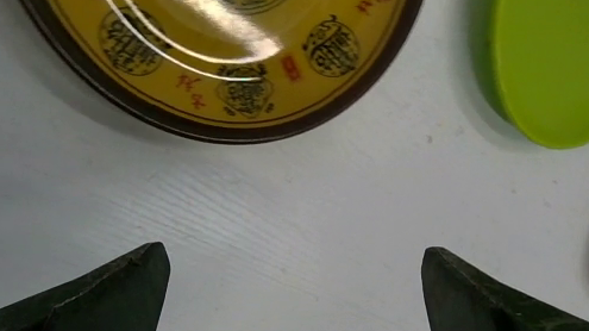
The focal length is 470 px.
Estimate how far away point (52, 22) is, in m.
0.14
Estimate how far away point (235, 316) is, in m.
0.23
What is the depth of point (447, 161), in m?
0.25
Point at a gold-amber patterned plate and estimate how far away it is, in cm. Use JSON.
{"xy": [231, 26], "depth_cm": 17.2}
